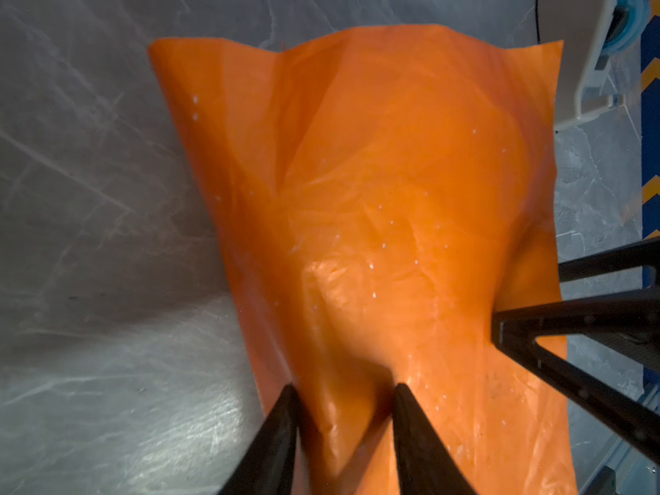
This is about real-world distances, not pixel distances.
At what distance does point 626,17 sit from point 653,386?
55.7 centimetres

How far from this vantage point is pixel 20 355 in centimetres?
11.0

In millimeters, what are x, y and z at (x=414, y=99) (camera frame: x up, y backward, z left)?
(45, -88, -28)

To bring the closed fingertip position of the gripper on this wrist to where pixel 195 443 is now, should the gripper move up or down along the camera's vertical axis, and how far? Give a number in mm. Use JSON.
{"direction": "down", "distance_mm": 38}

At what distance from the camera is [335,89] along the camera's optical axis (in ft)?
0.265

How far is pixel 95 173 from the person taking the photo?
0.116 m

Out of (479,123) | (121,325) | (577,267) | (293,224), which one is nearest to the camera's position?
(293,224)

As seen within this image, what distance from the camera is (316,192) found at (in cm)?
7.8

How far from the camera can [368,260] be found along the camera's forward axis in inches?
3.37

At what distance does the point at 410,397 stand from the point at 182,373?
0.104m

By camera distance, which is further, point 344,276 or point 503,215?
point 503,215

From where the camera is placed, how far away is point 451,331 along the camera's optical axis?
104 mm

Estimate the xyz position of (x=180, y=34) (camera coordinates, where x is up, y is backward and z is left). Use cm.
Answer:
(8.8, -12.5, 6.5)

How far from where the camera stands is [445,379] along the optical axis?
104 millimetres

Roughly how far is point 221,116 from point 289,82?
0.071 feet

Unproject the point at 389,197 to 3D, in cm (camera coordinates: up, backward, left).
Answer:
(1.5, -8.7, -1.9)

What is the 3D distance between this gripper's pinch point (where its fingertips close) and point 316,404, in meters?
0.020

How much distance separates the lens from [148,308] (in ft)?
0.412

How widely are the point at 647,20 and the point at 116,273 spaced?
0.399 m

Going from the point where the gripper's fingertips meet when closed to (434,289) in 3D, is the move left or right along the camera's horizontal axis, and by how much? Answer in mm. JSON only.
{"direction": "right", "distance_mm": 31}

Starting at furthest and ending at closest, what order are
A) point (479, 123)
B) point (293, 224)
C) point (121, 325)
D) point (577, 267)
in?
point (577, 267) → point (121, 325) → point (479, 123) → point (293, 224)

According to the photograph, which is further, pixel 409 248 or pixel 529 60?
pixel 529 60

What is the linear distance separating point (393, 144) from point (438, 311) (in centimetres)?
5.8

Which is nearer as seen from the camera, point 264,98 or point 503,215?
point 264,98

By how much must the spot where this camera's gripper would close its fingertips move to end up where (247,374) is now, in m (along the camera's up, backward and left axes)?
(-0.011, -0.049, 0.048)

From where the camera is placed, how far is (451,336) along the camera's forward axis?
0.105m

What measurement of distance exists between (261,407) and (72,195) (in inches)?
4.79
